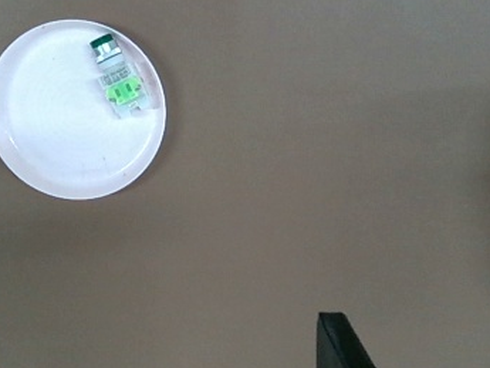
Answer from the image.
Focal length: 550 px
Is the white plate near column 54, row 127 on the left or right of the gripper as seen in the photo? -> Left
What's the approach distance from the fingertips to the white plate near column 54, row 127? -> 415 mm
